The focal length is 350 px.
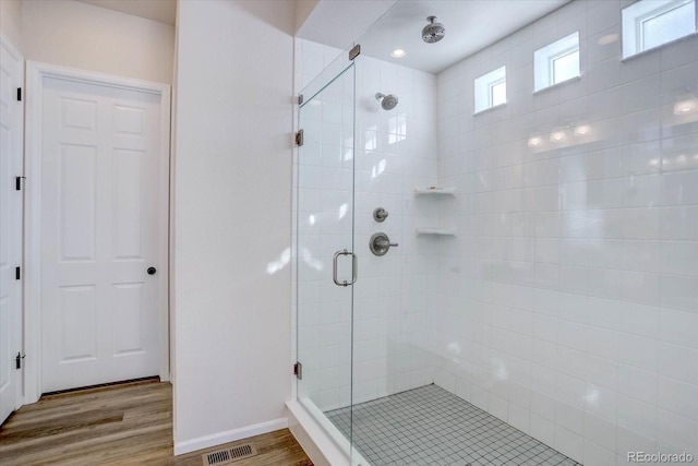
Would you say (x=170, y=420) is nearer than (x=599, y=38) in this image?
No

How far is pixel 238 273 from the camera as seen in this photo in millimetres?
2049

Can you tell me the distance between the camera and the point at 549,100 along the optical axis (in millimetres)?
1973

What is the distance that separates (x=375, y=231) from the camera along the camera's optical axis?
220cm

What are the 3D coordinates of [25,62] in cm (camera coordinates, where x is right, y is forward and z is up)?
(-217, 237, 114)

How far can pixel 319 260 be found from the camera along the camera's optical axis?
6.98 ft

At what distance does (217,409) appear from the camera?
6.52 ft

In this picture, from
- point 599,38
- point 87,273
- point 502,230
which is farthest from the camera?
point 87,273

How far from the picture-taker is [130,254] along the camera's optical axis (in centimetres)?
275

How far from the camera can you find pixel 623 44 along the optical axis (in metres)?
1.66

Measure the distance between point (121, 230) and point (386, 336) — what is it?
2.16 meters

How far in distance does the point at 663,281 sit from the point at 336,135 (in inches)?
67.9

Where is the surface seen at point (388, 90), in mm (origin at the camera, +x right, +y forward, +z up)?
(258, 2281, 925)

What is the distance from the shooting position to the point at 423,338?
2.37m

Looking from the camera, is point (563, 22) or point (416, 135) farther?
point (416, 135)

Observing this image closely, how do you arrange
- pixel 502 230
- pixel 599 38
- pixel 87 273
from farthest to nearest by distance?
1. pixel 87 273
2. pixel 502 230
3. pixel 599 38

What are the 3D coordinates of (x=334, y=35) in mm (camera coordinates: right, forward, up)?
(-91, 2189, 1226)

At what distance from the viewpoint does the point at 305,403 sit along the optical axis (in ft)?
6.98

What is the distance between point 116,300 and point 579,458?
10.3 feet

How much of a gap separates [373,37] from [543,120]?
1.08 m

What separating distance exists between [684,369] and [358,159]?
181cm

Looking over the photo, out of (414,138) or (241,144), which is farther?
(414,138)

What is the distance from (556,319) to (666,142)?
0.99 meters
